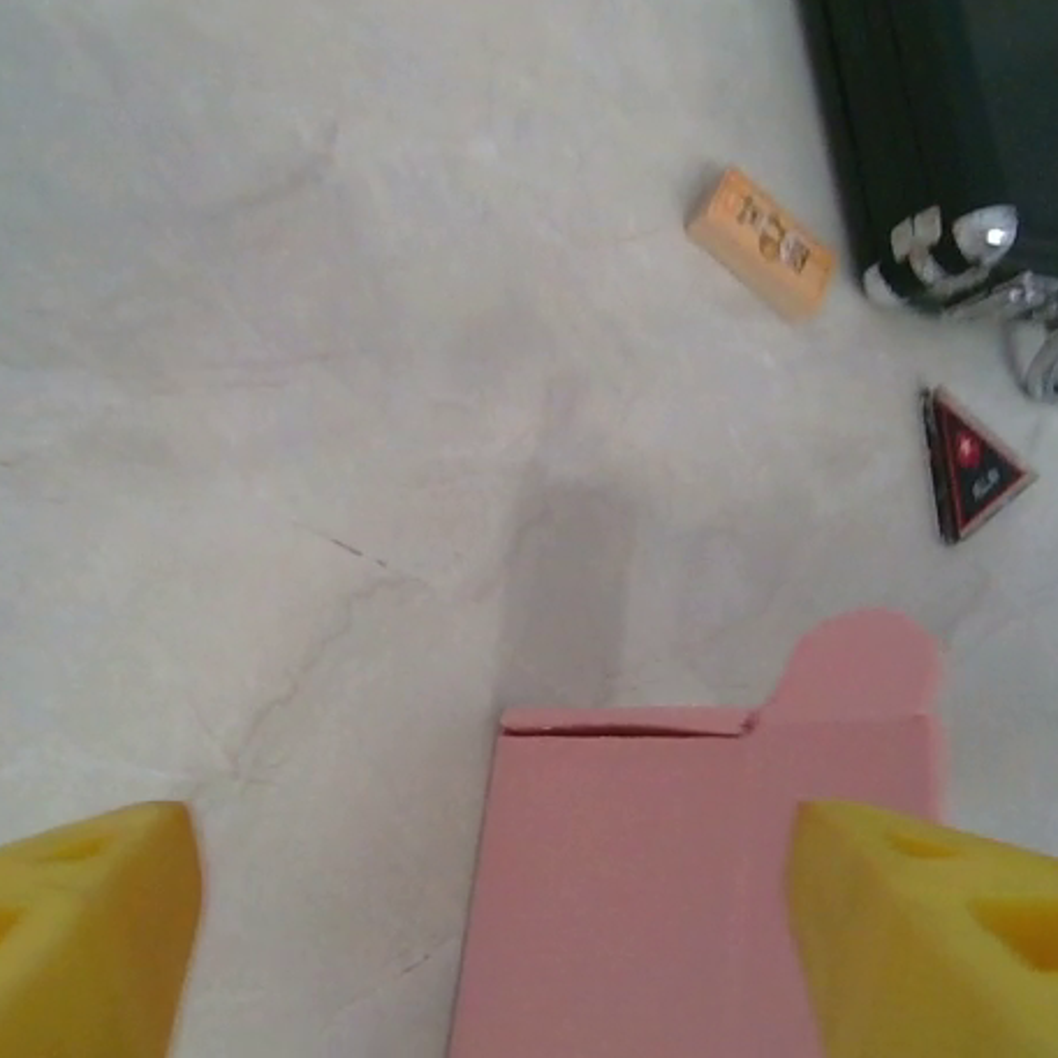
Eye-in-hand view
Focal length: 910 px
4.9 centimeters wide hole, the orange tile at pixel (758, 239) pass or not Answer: Yep
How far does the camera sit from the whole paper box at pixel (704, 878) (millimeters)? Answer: 176 millimeters
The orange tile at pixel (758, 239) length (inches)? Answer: 2.5 inches
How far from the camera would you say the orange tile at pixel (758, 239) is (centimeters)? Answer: 34.8 centimeters
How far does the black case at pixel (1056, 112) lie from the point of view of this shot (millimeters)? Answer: 365 millimeters
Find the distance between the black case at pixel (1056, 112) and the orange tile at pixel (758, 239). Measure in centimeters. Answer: 14.1 centimeters
